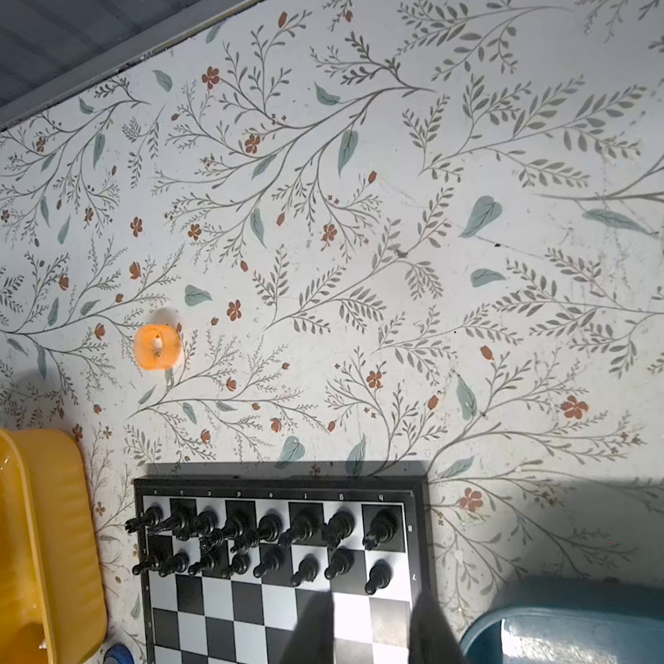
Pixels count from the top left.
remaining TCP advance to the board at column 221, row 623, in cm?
around 18.4 cm

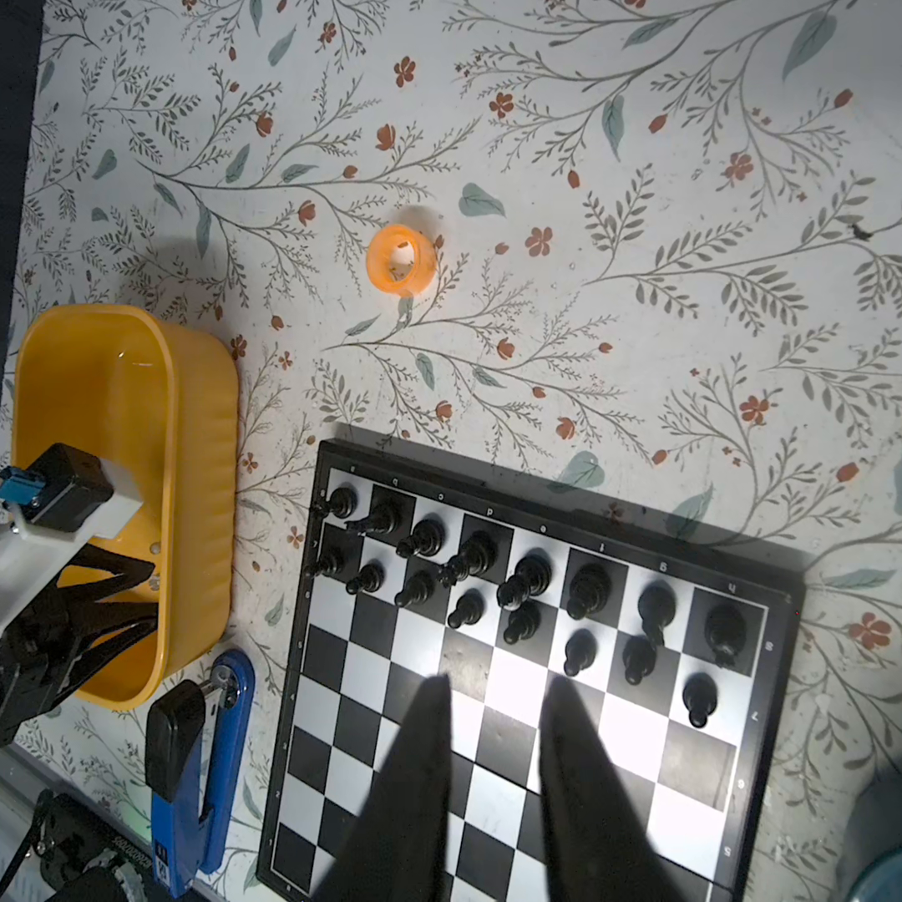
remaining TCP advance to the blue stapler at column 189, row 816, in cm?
around 15.9 cm

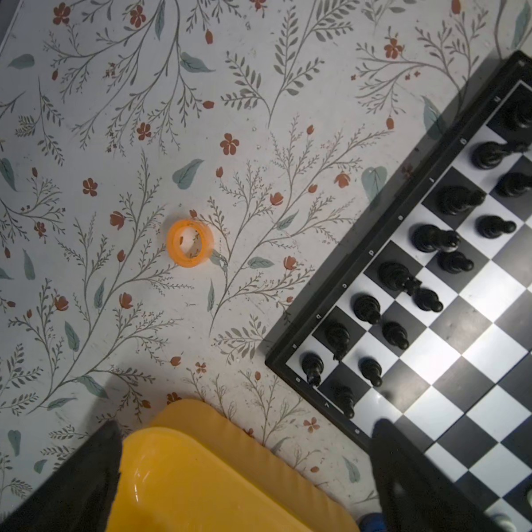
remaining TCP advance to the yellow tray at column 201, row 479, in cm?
around 11.7 cm

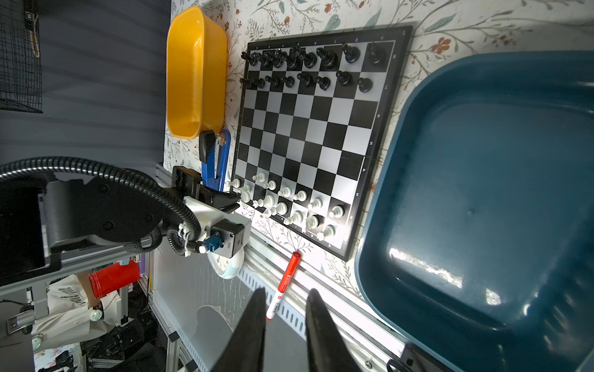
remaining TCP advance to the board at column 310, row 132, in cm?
around 25.5 cm

